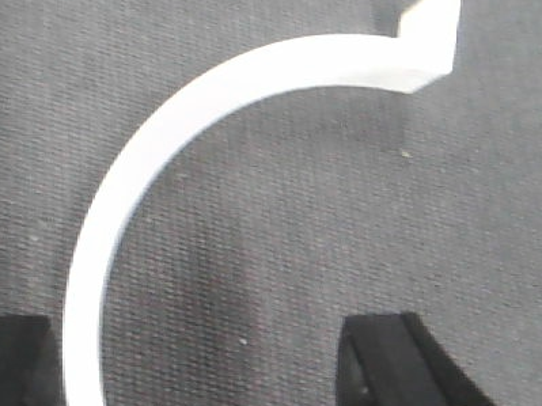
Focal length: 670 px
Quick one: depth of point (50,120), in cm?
The camera is 18.2cm from point (50,120).
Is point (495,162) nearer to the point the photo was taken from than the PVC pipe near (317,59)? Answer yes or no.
no
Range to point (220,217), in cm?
Somewhere near 18.7cm.
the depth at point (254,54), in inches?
6.9in or so.
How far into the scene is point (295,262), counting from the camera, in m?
0.190m from the camera.
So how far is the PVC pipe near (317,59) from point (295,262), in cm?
Somewhere around 5.5cm.
